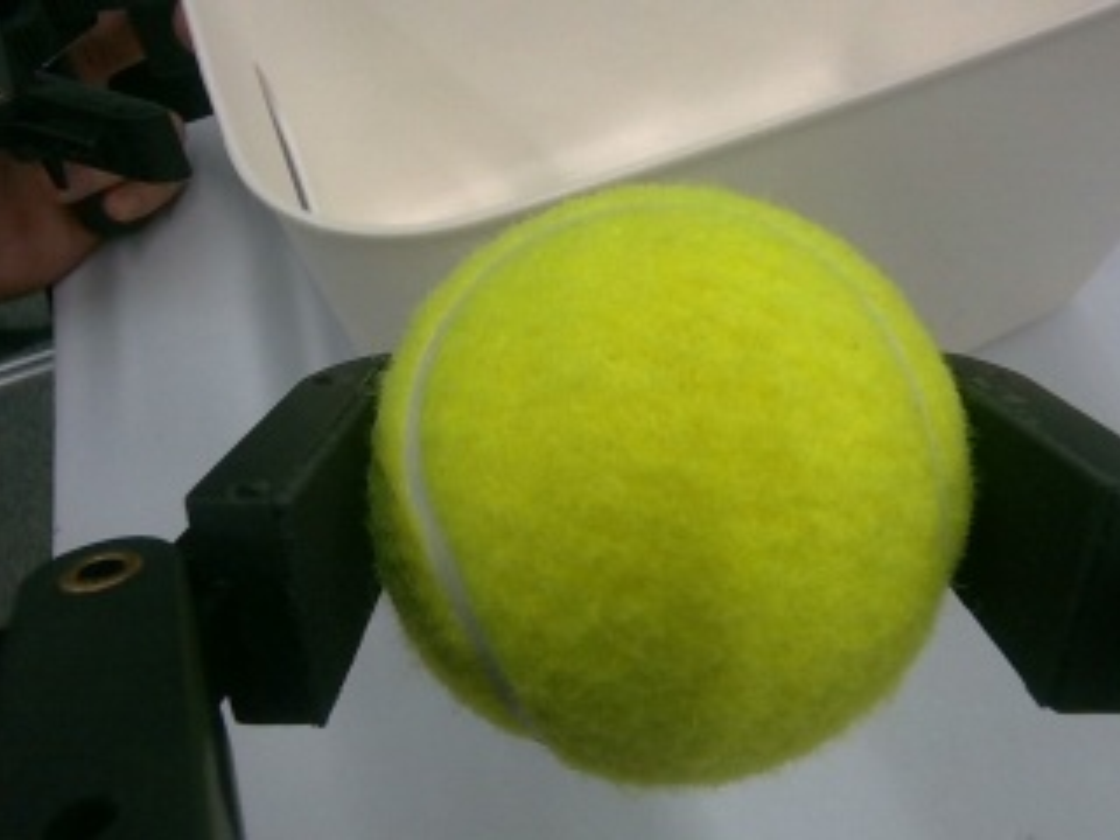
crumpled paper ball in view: false
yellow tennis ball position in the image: (673, 481)
